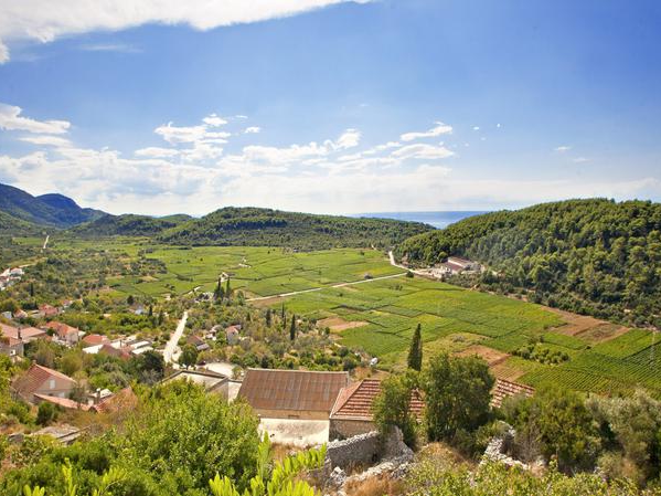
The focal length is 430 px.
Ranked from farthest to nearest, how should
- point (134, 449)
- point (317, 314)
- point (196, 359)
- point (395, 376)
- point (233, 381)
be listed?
1. point (317, 314)
2. point (196, 359)
3. point (233, 381)
4. point (395, 376)
5. point (134, 449)

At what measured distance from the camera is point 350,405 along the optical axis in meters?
20.4

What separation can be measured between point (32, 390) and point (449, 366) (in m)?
23.3

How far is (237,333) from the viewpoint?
5430 cm

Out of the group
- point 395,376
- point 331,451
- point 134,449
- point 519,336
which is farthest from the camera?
point 519,336

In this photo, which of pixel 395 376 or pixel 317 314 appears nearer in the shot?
pixel 395 376

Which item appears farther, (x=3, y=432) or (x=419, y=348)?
(x=419, y=348)

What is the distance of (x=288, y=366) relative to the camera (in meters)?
40.4

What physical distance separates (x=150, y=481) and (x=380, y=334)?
50.4 meters

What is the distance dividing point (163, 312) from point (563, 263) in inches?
2792

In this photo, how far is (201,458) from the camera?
9649mm

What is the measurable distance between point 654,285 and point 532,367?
127 ft

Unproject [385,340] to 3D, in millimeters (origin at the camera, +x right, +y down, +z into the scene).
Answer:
(6770, 11497, 53547)

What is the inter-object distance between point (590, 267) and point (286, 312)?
173 feet

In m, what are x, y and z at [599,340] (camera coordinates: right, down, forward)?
(32.66, 11.30, 53.56)

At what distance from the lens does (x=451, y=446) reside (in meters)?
17.2

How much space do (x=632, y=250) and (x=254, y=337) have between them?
64523 millimetres

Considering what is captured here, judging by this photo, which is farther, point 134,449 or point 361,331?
point 361,331

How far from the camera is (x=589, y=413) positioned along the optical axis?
16211 millimetres

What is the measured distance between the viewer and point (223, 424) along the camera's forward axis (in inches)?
429

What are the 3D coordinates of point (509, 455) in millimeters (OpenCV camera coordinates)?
(6496, 7571, 15938)

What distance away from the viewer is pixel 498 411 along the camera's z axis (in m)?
18.5

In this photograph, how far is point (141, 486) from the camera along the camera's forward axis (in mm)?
7093
